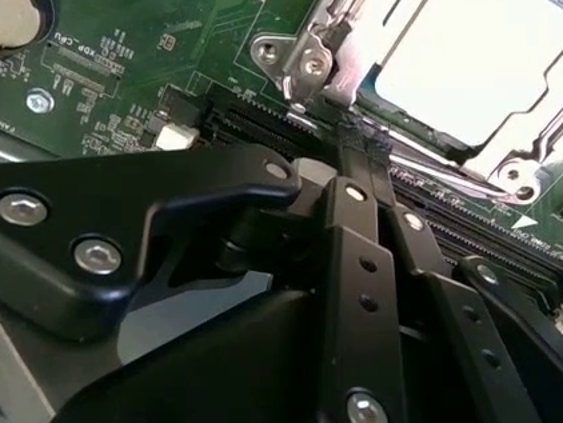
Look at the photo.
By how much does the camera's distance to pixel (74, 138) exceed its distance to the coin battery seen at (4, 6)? 2.9 cm.
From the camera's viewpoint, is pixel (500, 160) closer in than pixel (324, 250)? Nope.
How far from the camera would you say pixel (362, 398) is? 6.5 cm.
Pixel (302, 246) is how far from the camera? 11.1 cm.
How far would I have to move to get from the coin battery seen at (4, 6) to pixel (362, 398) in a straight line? 13.2 cm.
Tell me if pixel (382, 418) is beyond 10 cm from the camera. Nope.
